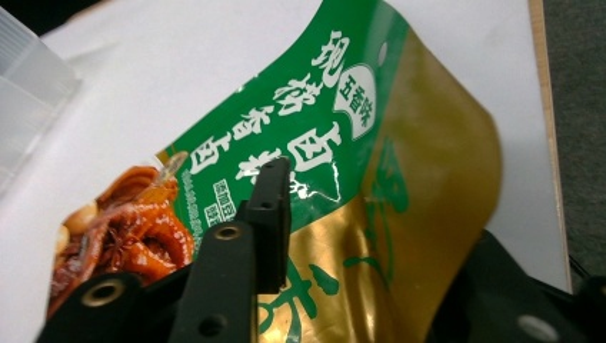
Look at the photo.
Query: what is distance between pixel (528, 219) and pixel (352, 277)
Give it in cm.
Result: 5.5 cm
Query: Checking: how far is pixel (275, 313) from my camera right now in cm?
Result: 10.6 cm
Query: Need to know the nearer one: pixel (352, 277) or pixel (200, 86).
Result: Pixel (352, 277)
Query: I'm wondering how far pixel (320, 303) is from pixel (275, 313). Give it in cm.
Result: 1.8 cm
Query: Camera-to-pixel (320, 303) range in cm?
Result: 10.0 cm
